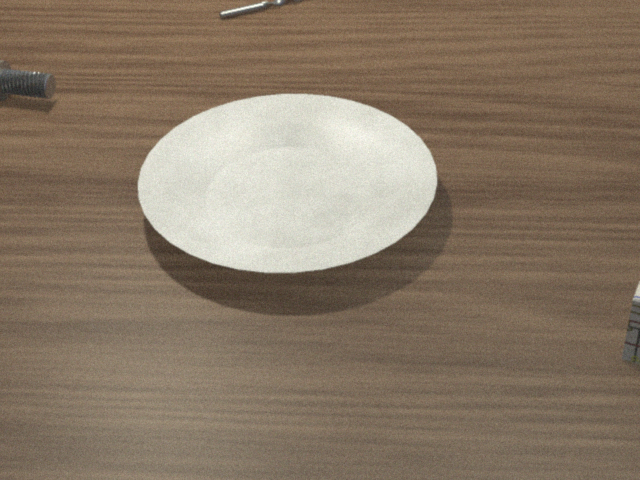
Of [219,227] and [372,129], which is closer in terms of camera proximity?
[219,227]

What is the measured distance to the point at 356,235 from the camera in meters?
0.644

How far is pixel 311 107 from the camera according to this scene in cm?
72.7

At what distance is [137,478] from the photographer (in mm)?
534

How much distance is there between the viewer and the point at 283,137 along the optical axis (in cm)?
71.8

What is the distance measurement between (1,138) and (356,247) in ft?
0.793

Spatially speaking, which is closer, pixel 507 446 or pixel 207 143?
pixel 507 446

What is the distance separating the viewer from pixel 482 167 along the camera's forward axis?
2.306 ft

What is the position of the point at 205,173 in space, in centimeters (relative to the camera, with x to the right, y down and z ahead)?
(-6.4, -3.7, 69.3)

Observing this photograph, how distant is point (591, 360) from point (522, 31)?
30.5 cm

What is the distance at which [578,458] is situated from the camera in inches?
21.16

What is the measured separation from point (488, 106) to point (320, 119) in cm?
10.6

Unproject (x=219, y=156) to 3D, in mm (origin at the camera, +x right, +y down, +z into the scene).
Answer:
(-57, -47, 704)

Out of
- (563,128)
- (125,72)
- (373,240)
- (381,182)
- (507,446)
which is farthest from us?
(125,72)

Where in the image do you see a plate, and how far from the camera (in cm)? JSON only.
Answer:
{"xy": [287, 183], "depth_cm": 68.9}

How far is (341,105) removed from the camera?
0.725 metres

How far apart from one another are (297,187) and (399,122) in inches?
2.87

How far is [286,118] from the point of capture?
724 millimetres
